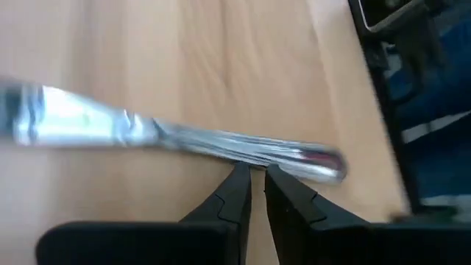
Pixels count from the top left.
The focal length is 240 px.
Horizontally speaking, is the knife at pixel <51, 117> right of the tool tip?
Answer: No
